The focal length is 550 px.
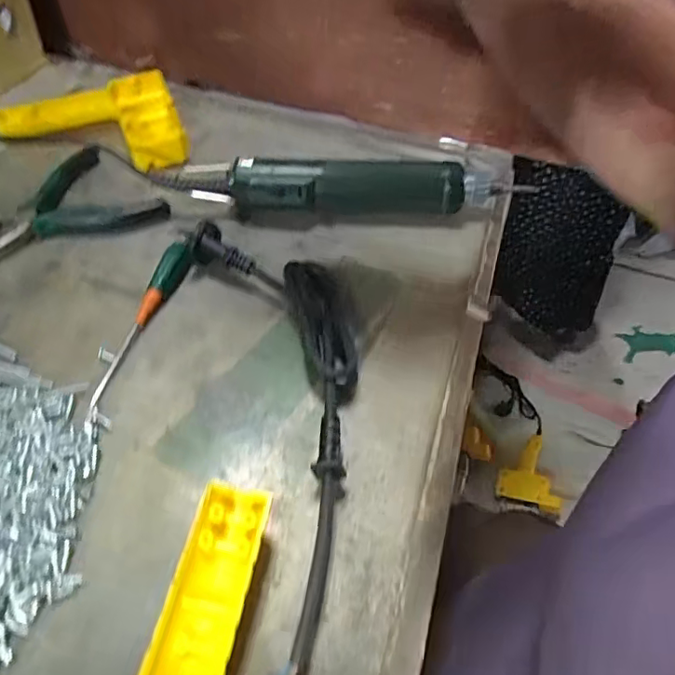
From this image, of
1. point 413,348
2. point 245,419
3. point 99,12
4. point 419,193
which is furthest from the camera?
point 99,12

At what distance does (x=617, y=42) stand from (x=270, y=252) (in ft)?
0.869

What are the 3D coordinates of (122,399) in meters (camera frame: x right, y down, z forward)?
(-0.129, 0.037, 0.331)

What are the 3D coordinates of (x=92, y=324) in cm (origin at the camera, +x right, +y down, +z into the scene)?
(-16.4, -0.9, 37.3)

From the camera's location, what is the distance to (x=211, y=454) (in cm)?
31.5

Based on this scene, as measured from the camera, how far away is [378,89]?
1.794ft

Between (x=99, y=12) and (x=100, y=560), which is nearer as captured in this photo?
(x=100, y=560)

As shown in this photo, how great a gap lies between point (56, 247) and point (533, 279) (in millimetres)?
1142

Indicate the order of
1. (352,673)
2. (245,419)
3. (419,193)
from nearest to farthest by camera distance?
(352,673) → (245,419) → (419,193)

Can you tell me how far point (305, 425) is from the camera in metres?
0.327

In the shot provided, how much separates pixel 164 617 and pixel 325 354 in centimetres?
17.8

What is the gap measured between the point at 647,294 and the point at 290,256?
66.06 inches

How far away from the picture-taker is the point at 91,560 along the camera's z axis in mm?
272

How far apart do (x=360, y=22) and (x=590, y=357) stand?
127.5 centimetres

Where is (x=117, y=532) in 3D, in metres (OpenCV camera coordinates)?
(-0.113, 0.100, 0.282)

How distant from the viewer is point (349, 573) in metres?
0.274

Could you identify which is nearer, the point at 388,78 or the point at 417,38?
the point at 417,38

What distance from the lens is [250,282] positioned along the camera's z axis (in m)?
0.396

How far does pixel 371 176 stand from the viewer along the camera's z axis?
1.435 feet

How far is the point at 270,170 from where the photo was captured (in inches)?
17.02

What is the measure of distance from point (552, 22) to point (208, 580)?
1.054 ft

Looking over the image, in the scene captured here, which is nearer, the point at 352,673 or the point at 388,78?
the point at 352,673

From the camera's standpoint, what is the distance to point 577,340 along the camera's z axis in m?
1.476
